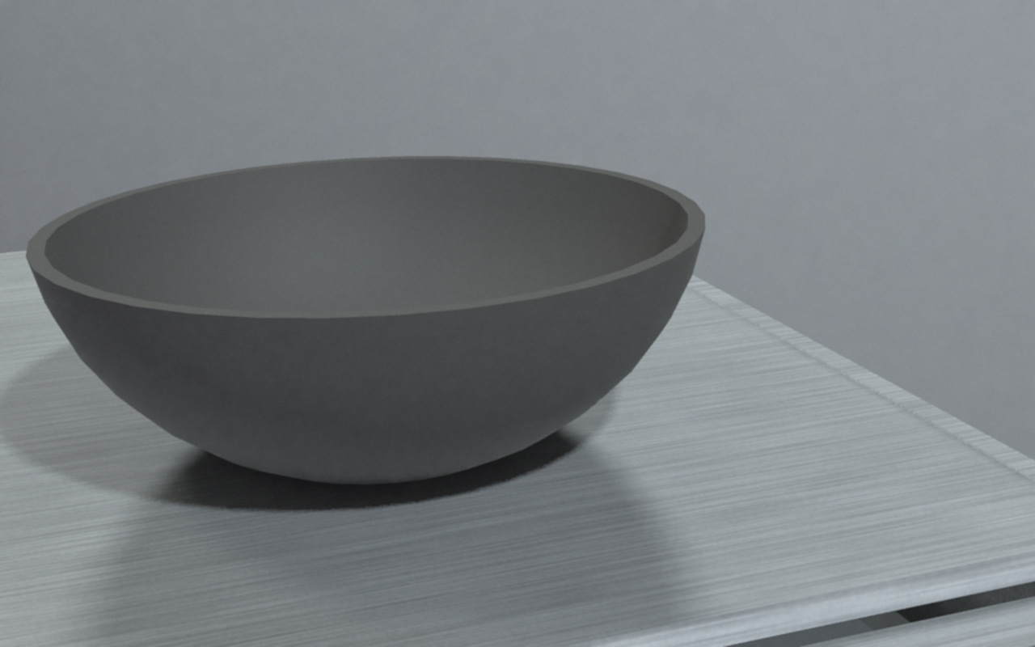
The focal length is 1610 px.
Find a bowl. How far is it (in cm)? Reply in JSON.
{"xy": [369, 257], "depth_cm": 33.8}
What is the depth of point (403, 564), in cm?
24.3
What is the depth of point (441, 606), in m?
0.230
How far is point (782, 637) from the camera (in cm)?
33.4
